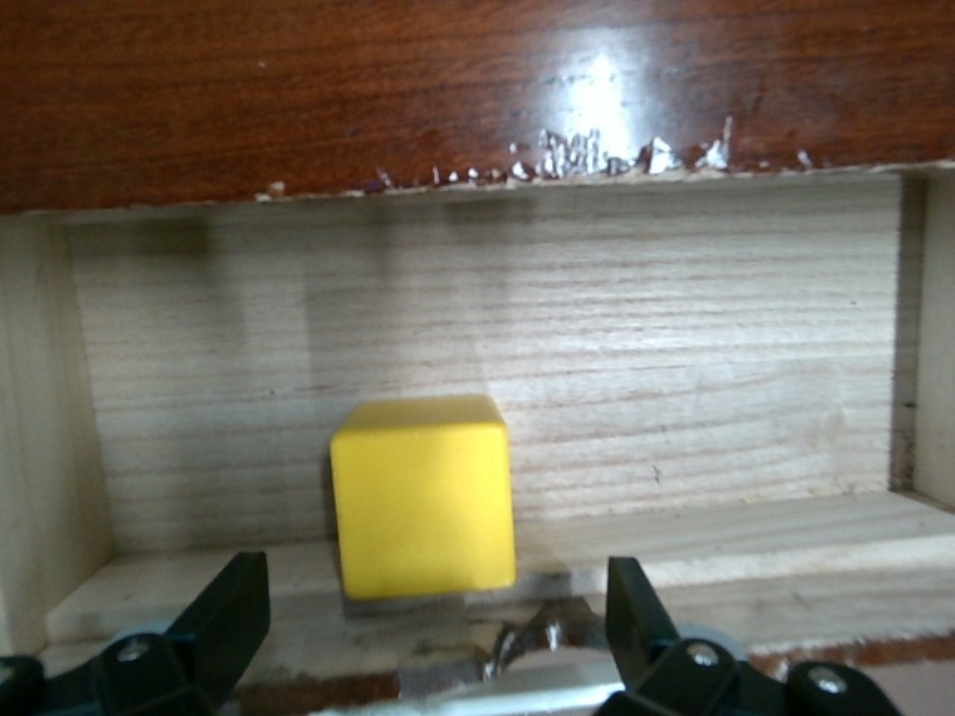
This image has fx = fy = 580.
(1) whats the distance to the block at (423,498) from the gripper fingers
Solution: 0.8 in.
